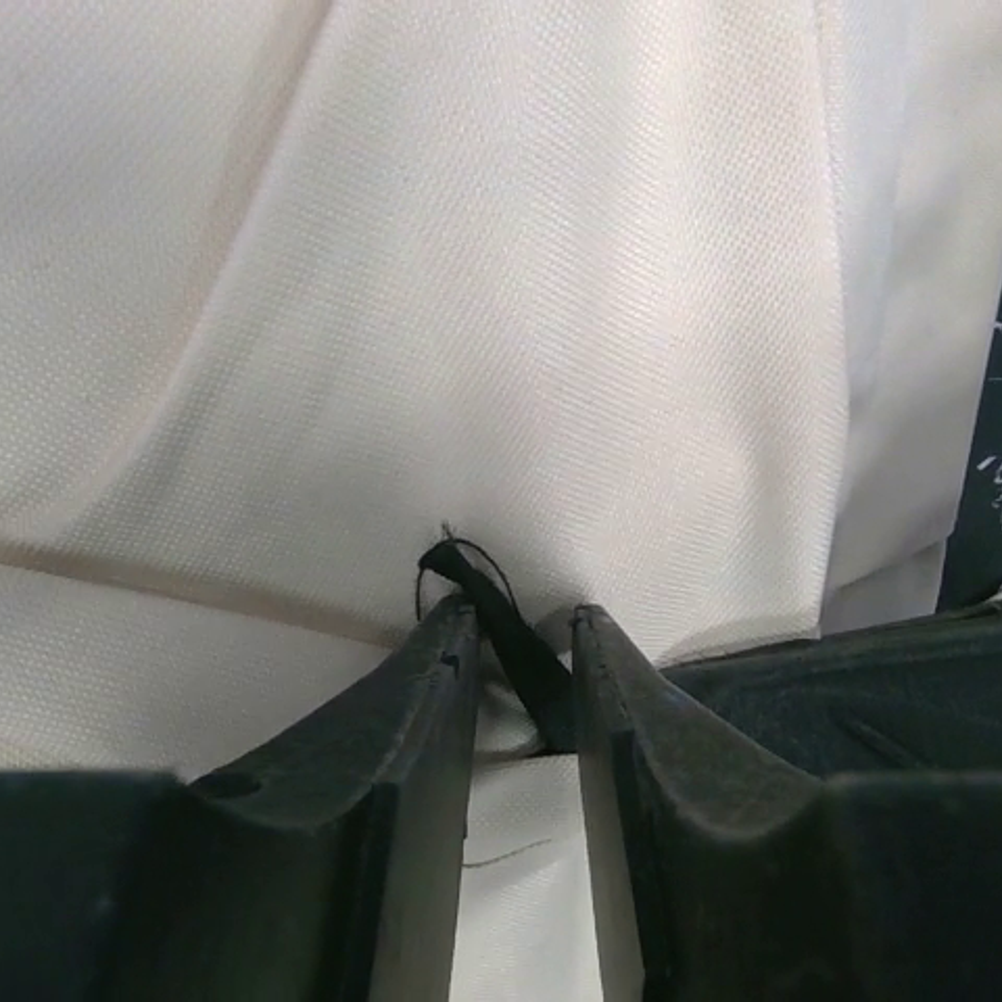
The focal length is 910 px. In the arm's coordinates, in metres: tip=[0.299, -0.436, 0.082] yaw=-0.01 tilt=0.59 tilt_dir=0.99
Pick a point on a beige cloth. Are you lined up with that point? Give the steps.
Beige cloth: at (188, 314)
Spot straight below the gripper: (520, 617)
Offset right in the picture ≈ -0.045 m
Offset up in the picture ≈ 0.053 m
Picture right, in the arm's axes = (cos(yaw), sin(yaw)) = (cos(-0.01), sin(-0.01)) = (1.000, -0.010)
Picture up, in the arm's axes = (-sin(yaw), cos(yaw)) = (0.010, 1.000)
Move = offset right × picture right + offset up × picture up = -0.045 × (1.000, -0.010) + 0.053 × (0.010, 1.000) = (-0.044, 0.053) m
Target = tip + move = (0.299, -0.436) + (-0.044, 0.053) = (0.255, -0.383) m
Length of the move = √((-0.044)² + 0.053²) = 0.069 m
Lined up (within 0.02 m)? 0.069 ≥ 0.02, so no
